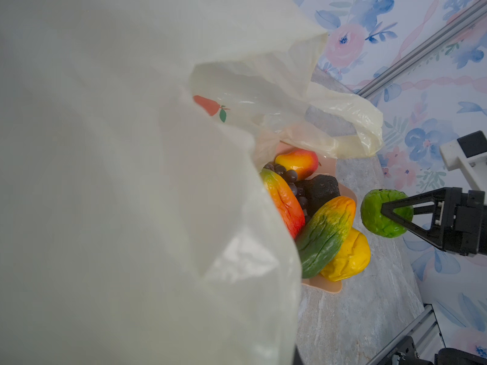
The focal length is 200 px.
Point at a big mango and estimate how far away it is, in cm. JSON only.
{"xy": [321, 237], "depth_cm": 24.1}
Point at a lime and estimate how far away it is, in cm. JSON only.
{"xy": [378, 223], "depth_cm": 30.0}
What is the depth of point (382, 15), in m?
0.57
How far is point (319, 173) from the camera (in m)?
0.40
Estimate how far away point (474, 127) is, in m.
0.58
